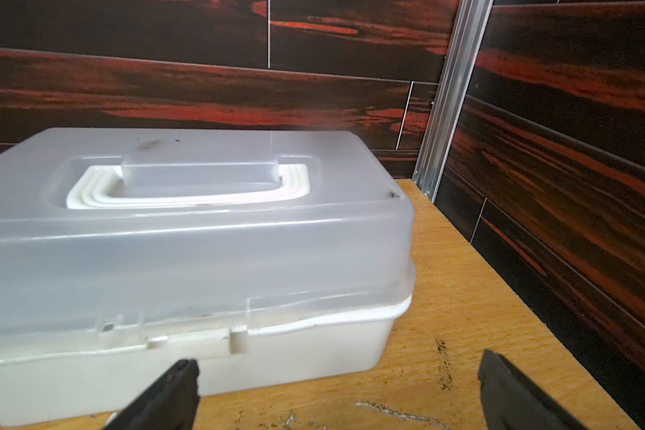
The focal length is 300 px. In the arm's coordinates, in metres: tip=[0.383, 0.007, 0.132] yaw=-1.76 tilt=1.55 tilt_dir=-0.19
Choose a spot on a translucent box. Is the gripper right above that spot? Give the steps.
Translucent box: at (154, 252)
Spot straight below the gripper: below the image
Error right in the image ≈ -0.092 m
Error up in the image ≈ 0.067 m
Image right, in the arm's axes = (cos(yaw), sin(yaw)) = (cos(-1.76), sin(-1.76)) = (-0.188, -0.982)
Image up, in the arm's axes = (-sin(yaw), cos(yaw)) = (0.982, -0.188)
Move = error right × image right + error up × image up = -0.092 × (-0.188, -0.982) + 0.067 × (0.982, -0.188) = (0.083, 0.078) m
Target = tip + move = (0.383, 0.007) + (0.083, 0.078) = (0.466, 0.085) m
Distance to move = √(0.083² + 0.078²) = 0.114 m
Lined up (within 0.02 m)? 0.114 ≥ 0.02, so no
